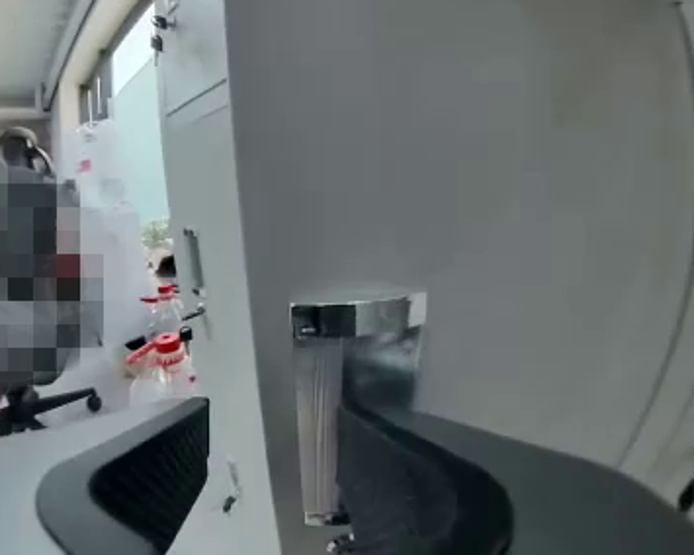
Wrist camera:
depth to pixel <135, 47> (cm): 163.9
distance camera to pixel <75, 30> (cm): 142.0
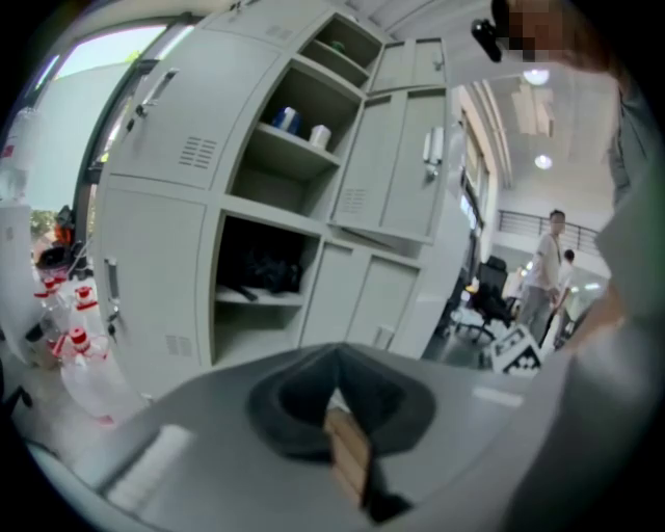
depth to pixel <292, 143> (cm): 34.9
distance camera to pixel <381, 319> (cm): 31.2
